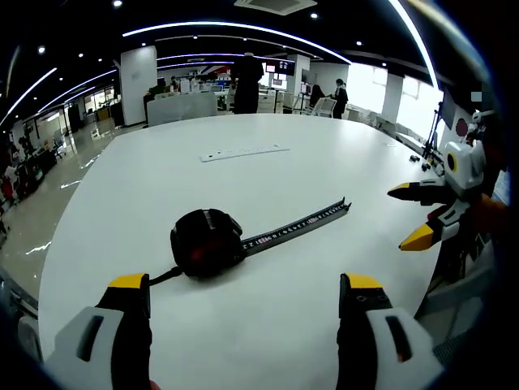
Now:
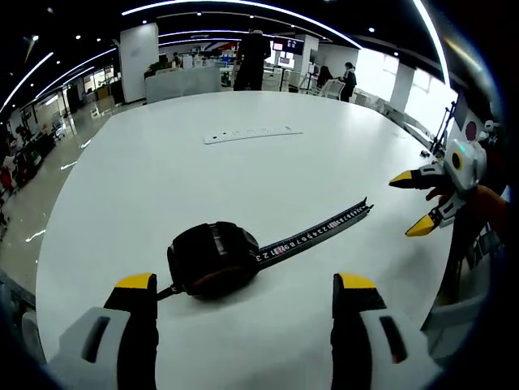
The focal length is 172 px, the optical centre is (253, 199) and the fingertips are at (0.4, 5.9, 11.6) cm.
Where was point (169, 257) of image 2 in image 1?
[172, 237]
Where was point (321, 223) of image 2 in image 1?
[300, 220]
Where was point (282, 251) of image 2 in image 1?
[266, 241]
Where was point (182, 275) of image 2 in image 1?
[182, 253]
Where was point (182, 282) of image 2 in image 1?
[181, 262]
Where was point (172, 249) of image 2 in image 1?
[175, 231]
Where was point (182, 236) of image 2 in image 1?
[182, 219]
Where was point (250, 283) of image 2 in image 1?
[239, 266]
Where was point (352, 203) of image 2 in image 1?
[331, 203]
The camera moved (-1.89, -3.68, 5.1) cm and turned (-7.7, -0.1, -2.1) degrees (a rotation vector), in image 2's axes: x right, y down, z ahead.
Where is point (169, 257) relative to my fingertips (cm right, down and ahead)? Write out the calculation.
In image 1: (172, 237)
Lens distortion: noticeable, but triangulation still works here
Without the rotation = (172, 237) rotated by (7.7, 0.1, 2.1) degrees = (173, 210)
Disparity in y = 210 - 257 = -47 px
Pixels from centre = 210 - 199 = 11 px
Depth = (focal length * move down - pixels from centre * move ahead) / disparity = (172 * (-3.68) - 11 * 5.1) / (-47) = (-632.96 - 56.1) / (-47) = -689.06 / (-47) = 14.7 cm
Right of the camera: about -8.1 cm
Down from the camera: about 5.6 cm
From the fingertips = (right, down, depth) - fingertips = (-8.1, 5.6, 14.7) - (0.4, 5.9, 11.6) = (-8.5, -0.3, 3.1) cm
Is that point where the fingertips would close? no
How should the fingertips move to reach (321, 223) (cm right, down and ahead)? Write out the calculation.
In image 1: (300, 220)
Lens distortion: too large to triangulate
Depth by eye: about 24.4 cm
Right of the camera: about 10.3 cm
Down from the camera: about 3.7 cm
From the fingertips = (right, down, depth) - fingertips = (10.3, 3.7, 24.4) - (0.4, 5.9, 11.6) = (9.9, -2.2, 12.8) cm
Is that point where the fingertips would close? no
